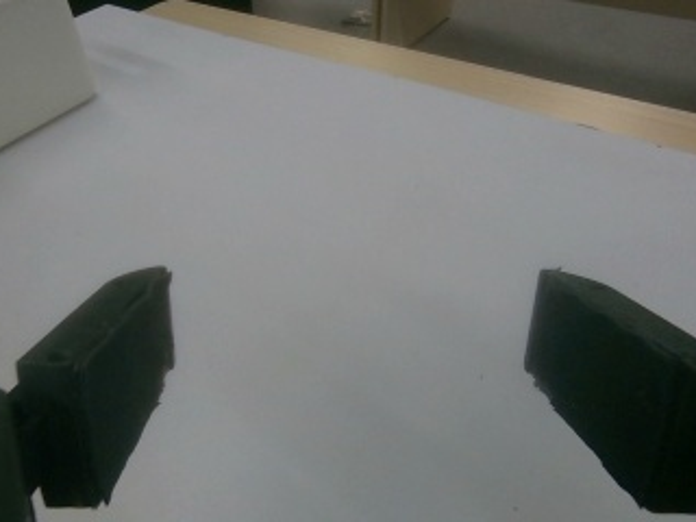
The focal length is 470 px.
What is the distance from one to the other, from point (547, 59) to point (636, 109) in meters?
1.687

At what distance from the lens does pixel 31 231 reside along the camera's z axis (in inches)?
11.25

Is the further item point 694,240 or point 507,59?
point 507,59

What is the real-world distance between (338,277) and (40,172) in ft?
0.790

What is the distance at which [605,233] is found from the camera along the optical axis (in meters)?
0.285

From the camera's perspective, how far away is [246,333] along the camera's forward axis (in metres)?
0.237

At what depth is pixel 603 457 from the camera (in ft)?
0.269

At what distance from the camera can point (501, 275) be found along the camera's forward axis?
264 millimetres

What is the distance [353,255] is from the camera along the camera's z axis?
273mm

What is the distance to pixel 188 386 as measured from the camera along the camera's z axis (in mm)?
217

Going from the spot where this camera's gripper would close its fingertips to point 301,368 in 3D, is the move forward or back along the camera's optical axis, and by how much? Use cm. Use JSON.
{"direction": "forward", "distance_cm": 11.1}

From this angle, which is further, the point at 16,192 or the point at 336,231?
the point at 16,192

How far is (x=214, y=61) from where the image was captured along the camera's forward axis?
44.0cm

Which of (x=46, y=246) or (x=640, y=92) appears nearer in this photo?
(x=46, y=246)

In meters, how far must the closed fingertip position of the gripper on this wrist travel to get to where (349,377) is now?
0.119

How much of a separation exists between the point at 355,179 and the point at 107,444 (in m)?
0.270

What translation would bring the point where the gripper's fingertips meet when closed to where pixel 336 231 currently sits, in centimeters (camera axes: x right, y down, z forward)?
(-0.6, -2.4, 17.3)

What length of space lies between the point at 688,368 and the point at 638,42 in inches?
91.99

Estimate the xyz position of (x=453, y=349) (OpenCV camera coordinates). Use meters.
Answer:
(0.050, 0.042, 0.232)

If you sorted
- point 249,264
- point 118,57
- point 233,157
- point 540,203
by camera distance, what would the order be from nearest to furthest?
point 249,264 < point 540,203 < point 233,157 < point 118,57

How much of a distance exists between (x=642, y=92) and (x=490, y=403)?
189.3 cm

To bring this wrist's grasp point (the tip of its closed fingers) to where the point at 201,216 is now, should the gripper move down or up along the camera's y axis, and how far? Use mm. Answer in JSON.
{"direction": "up", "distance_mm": 35}

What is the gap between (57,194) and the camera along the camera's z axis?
311 mm

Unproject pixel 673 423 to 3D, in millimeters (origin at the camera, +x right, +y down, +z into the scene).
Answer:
(45, 23, 70)

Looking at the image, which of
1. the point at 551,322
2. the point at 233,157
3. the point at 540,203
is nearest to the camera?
the point at 551,322

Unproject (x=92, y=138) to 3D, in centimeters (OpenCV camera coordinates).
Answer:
(-20.2, -9.7, 35.6)

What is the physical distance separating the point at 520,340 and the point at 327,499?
0.387 feet
